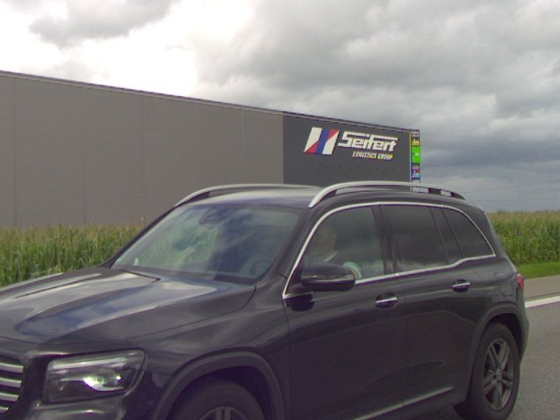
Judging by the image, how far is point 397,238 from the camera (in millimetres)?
5131

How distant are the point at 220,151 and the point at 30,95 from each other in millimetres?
24387

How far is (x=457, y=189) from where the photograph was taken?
5.83 metres

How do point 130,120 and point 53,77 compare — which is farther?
point 130,120

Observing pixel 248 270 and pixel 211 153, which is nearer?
pixel 248 270

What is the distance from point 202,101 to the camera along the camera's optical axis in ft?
256

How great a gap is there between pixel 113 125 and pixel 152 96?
591 centimetres

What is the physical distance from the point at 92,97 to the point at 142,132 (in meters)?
6.80

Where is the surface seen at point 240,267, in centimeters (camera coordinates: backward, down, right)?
(-570, 43, -33)

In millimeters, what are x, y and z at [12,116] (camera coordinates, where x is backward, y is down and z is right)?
(-59925, -7875, -23384)

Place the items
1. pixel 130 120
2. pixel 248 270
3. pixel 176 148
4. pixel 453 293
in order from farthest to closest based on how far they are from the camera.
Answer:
pixel 176 148 → pixel 130 120 → pixel 248 270 → pixel 453 293

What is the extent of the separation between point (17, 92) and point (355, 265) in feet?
202

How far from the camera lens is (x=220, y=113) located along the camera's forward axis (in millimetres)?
79900

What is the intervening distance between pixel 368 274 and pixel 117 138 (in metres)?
66.8

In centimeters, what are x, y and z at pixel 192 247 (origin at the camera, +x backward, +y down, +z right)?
(-518, 26, -65)

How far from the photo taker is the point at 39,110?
62020mm

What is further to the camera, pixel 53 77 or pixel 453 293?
pixel 53 77

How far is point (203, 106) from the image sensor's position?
3062 inches

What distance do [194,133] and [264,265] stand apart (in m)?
72.2

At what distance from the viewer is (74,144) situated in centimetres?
6467

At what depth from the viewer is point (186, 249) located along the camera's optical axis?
5.25 meters

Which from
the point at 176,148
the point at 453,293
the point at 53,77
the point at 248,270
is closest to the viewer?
the point at 453,293

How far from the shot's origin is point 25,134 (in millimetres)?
60912
